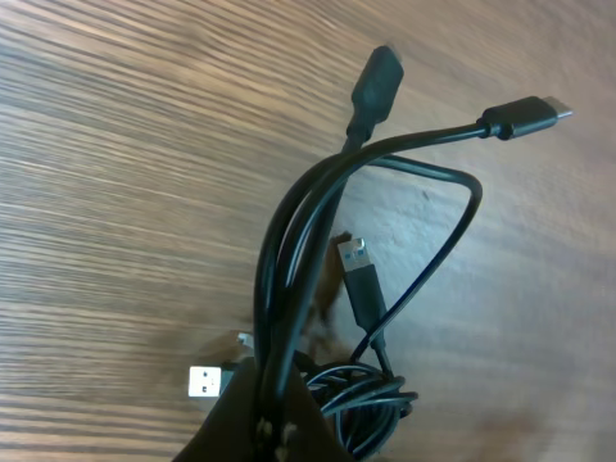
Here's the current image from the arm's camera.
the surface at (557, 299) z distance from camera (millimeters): 269
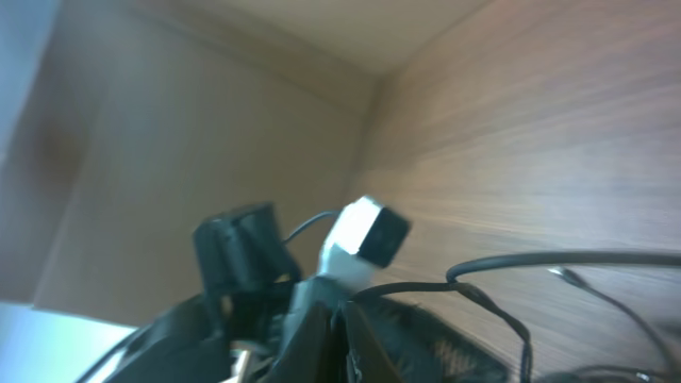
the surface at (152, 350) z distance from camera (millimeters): 241
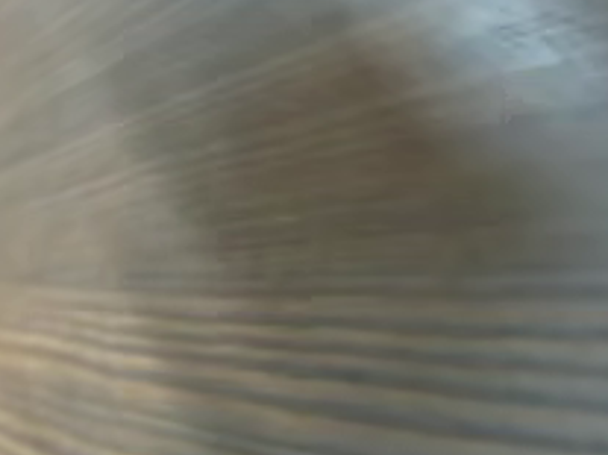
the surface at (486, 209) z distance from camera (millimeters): 152
